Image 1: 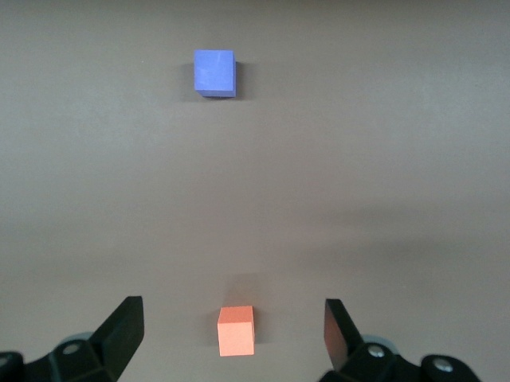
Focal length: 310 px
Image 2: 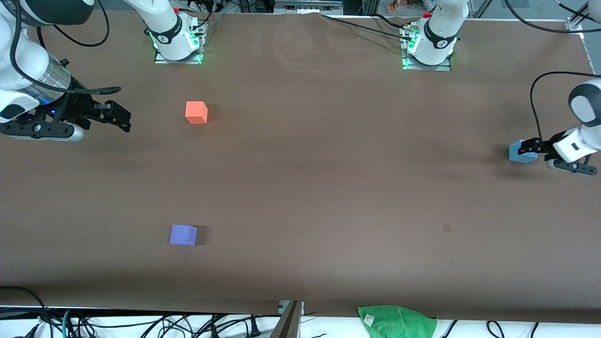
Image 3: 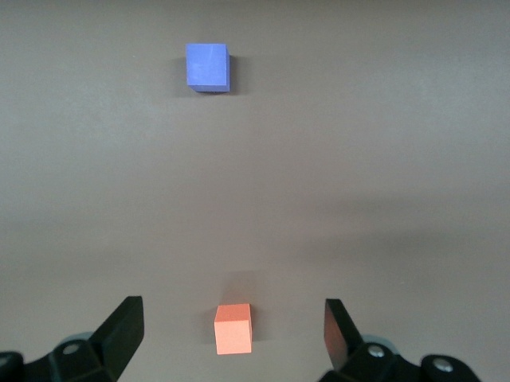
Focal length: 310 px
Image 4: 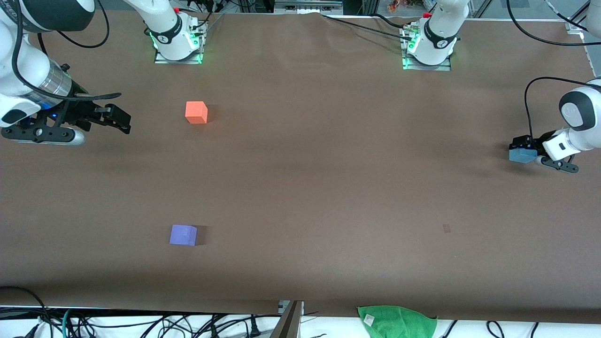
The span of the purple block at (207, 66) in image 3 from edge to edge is 6.4 cm.
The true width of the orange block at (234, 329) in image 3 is 6.5 cm.
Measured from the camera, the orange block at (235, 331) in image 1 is 54.0 cm away.
